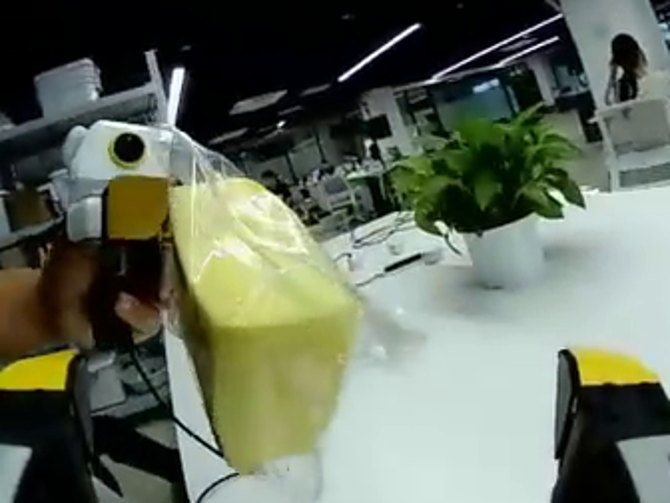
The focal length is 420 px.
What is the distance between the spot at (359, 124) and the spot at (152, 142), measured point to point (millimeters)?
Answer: 5547mm
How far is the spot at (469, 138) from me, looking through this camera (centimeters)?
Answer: 66.3cm
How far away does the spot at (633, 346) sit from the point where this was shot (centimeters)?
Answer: 42.1cm
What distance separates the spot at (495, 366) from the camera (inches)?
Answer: 20.9in
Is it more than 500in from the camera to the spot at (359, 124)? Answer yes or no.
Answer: no
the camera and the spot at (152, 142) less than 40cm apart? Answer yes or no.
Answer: yes
